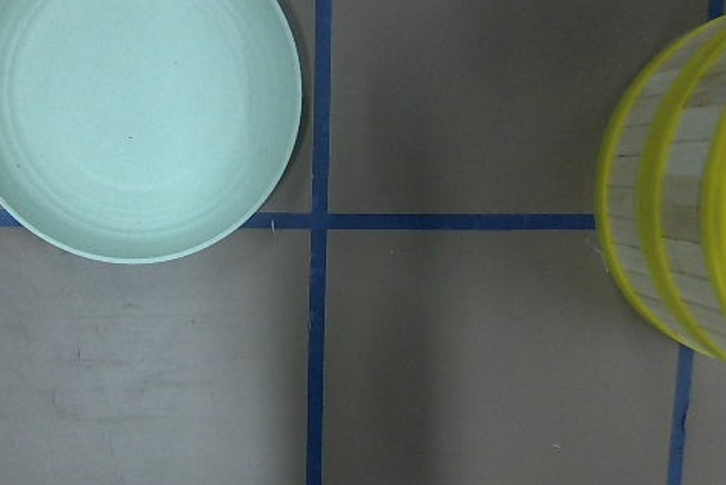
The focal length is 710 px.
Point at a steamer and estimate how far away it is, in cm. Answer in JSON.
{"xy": [682, 213], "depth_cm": 36.0}
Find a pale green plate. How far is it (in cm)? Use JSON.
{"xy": [129, 83], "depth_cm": 43.5}
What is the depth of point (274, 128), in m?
0.429
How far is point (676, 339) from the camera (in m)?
0.443
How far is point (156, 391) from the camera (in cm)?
46.3
